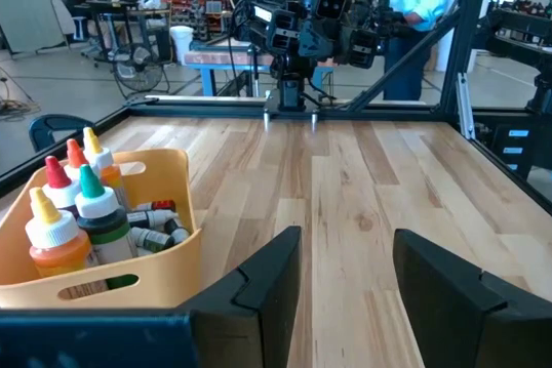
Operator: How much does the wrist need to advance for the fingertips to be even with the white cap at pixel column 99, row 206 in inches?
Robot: Approx. 5.6 inches
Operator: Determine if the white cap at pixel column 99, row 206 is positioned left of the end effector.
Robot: Yep
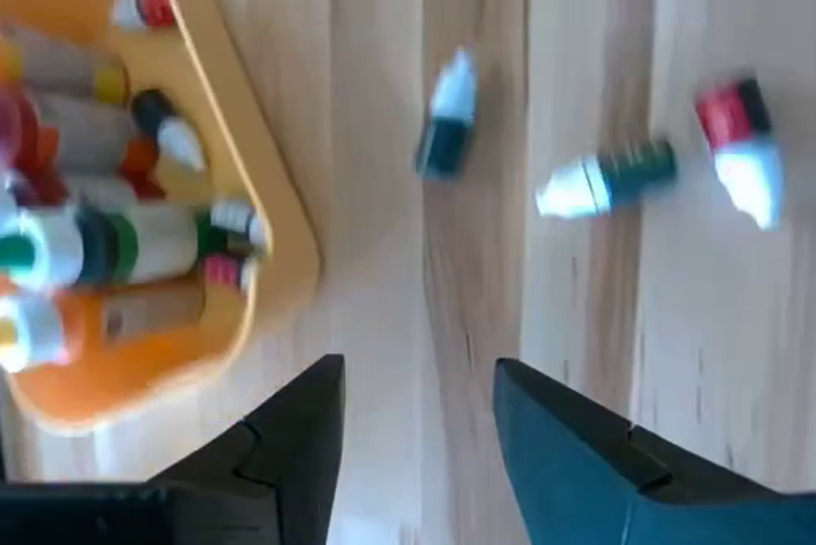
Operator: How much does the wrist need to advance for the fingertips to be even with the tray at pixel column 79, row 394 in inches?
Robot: Approx. 4.5 inches
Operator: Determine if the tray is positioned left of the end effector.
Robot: Yep
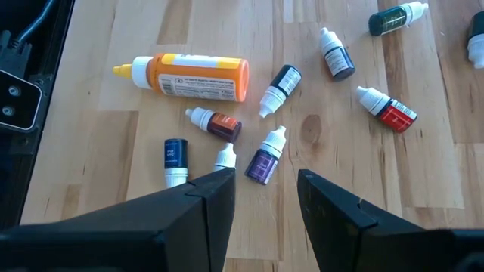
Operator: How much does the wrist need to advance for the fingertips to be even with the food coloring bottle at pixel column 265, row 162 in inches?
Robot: Approx. 2.8 inches
